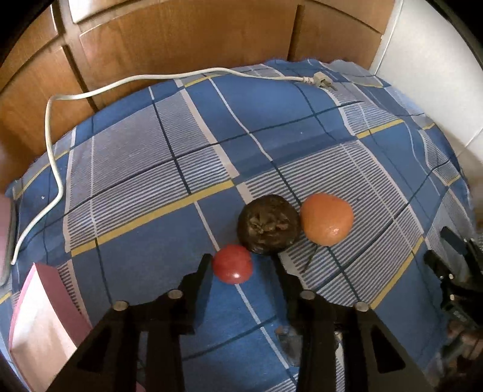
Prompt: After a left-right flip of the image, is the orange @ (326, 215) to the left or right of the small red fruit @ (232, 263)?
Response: left

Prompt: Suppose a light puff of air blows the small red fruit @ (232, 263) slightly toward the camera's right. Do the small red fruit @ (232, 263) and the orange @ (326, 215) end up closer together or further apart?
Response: closer together

